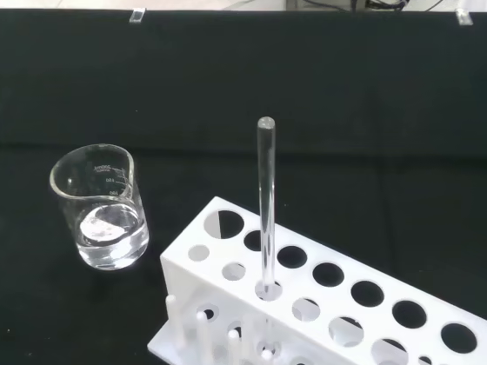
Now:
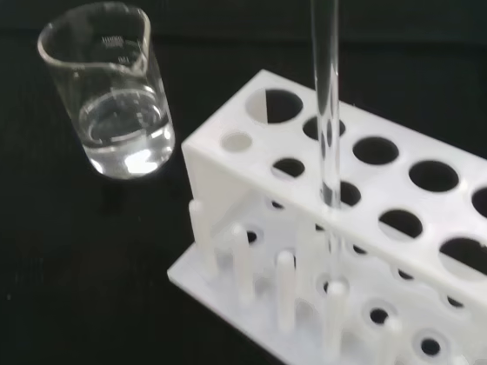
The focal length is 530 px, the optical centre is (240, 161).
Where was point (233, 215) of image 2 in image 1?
[196, 299]
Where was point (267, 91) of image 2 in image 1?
[219, 212]
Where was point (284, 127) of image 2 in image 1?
[231, 240]
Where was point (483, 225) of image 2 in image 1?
[357, 309]
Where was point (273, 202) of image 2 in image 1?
hidden
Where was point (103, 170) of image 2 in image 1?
[92, 264]
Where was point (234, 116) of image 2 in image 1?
[196, 233]
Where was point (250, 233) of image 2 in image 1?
[208, 311]
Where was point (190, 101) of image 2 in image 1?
[159, 203]
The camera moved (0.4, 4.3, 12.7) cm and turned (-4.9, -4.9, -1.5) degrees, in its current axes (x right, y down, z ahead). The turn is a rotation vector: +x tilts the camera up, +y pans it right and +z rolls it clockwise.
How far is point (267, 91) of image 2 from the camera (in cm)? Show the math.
Match in image 1: (219, 212)
Lens distortion: small
With the camera's turn undone = (219, 212) rotated by (4.9, 4.9, 1.5) degrees = (264, 167)
Parallax in y = 167 - 91 = 76 px
Pixels from centre = 167 - 161 = 6 px
Depth = (focal length × move down - pixels from centre × move ahead) / parallax = (530 × 4.3 - 6 × 12.7) / 76 = (2279 - 76.2) / 76 = 2202.8 / 76 = 29.0 cm
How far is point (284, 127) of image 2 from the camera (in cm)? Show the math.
Match in image 1: (231, 240)
Lens distortion: small
With the camera's turn undone = (231, 240) rotated by (4.9, 4.9, 1.5) degrees = (275, 195)
Parallax in y = 195 - 127 = 68 px
Pixels from centre = 195 - 161 = 34 px
Depth = (focal length × move down - pixels from centre × move ahead) / parallax = (530 × 4.3 - 34 × 12.7) / 68 = (2279 - 431.8) / 68 = 1847.2 / 68 = 27.2 cm
